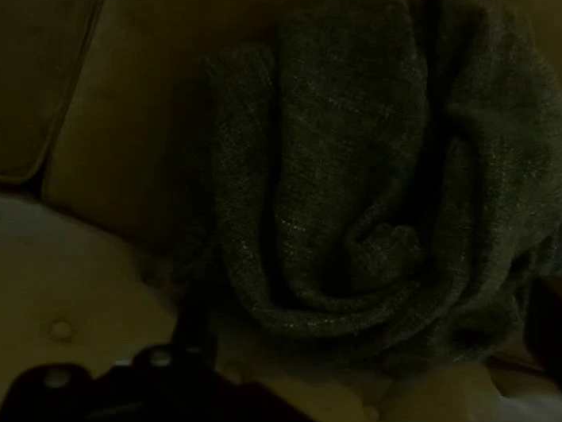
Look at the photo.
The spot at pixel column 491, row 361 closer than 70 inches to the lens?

Yes.

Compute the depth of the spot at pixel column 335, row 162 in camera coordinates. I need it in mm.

~485 millimeters.

